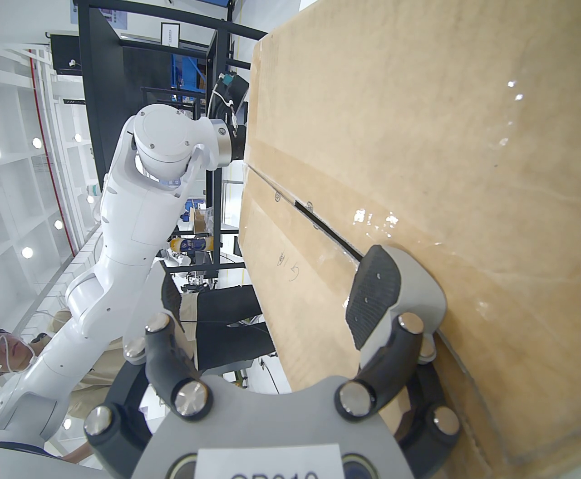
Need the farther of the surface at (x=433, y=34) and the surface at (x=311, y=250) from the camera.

surface at (x=311, y=250)

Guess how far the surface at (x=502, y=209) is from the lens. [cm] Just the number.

6.0

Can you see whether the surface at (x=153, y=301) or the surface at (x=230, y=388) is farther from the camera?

surface at (x=153, y=301)

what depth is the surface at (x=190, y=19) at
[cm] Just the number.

52.1

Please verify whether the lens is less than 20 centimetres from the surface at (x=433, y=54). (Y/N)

Y

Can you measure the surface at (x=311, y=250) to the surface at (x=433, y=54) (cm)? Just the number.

11.8

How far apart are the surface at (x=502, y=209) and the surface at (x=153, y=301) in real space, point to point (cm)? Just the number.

12.5

